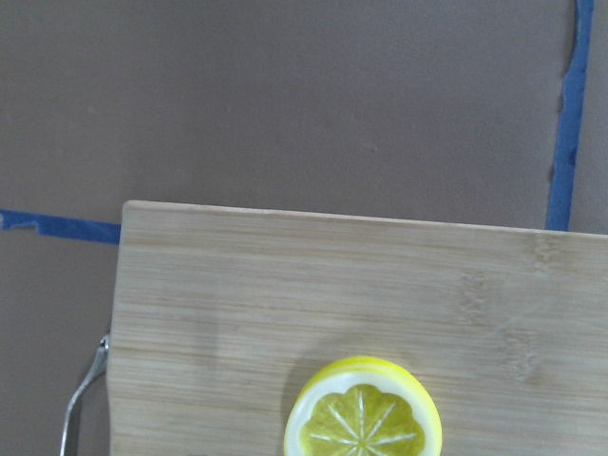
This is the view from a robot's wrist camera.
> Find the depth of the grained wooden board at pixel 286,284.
19.2 cm
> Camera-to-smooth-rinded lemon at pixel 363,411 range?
17.2 cm
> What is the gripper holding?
No gripper is visible in the photo, and nothing is seen being held.
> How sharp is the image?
It is slightly soft and grainy, but the main shapes are clear.
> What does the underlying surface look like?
It is a plain grey-brown surface with strips of blue tape on it.
